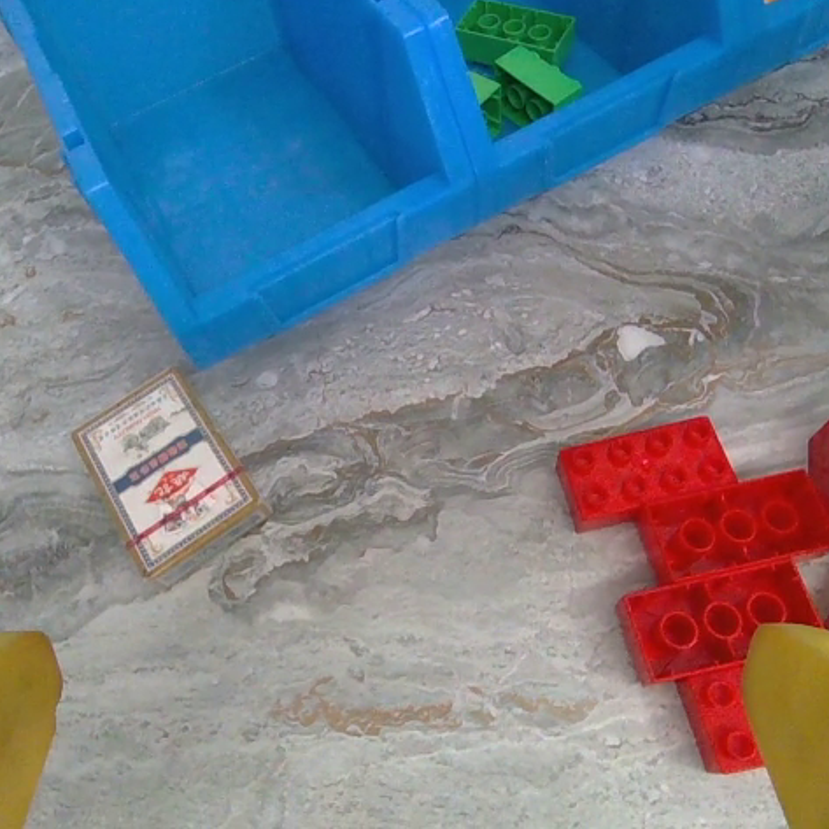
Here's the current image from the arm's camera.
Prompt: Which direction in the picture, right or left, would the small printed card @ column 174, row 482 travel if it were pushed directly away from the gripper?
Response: left

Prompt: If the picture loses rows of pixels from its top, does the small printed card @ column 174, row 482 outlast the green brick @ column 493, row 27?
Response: yes

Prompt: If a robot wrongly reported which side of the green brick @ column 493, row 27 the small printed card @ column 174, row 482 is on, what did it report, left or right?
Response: right

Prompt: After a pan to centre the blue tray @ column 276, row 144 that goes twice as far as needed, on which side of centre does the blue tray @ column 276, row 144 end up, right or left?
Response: right

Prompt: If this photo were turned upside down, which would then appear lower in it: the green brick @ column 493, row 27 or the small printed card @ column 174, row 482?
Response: the green brick

